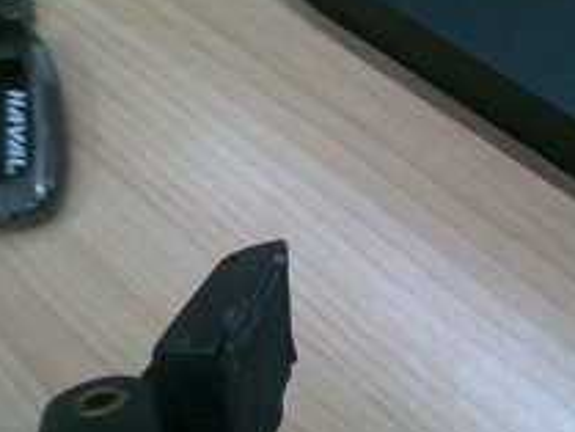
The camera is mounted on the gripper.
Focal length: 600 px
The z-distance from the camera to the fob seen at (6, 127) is 0.25 m.
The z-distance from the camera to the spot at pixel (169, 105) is 0.26 m.
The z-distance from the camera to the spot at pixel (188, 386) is 0.07 m.
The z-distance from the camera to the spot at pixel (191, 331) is 0.07 m.
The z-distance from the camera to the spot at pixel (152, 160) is 0.24 m.
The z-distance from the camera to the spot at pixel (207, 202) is 0.23 m.
